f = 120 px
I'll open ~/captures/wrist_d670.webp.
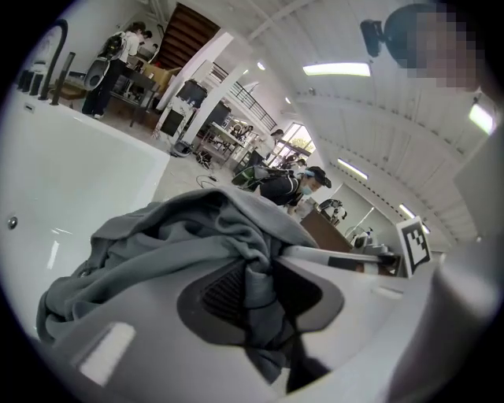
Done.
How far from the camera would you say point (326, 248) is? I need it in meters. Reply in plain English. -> 0.71 m or so.
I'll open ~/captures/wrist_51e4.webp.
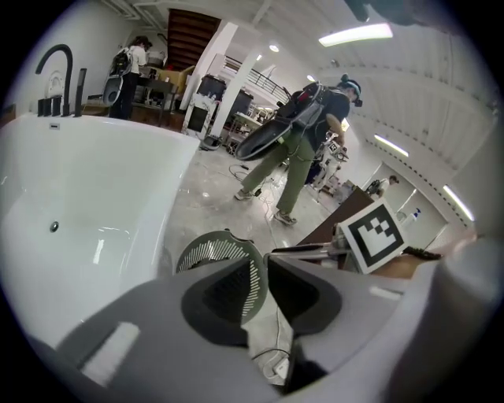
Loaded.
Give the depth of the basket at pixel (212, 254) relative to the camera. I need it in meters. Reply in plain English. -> 0.53 m from the camera.
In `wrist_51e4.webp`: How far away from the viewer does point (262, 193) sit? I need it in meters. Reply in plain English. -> It's about 1.54 m away.
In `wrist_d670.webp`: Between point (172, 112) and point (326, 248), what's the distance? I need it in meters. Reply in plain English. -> About 2.65 m, straight-line.
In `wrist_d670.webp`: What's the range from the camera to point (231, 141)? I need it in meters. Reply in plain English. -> That's 2.48 m.
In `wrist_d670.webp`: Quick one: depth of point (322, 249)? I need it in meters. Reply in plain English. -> 0.74 m.
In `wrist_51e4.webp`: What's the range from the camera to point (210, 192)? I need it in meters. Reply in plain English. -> Somewhere near 1.08 m.
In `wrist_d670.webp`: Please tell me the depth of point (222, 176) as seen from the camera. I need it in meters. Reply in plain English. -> I'd estimate 2.31 m.
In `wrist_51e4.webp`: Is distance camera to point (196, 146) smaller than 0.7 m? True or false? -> true
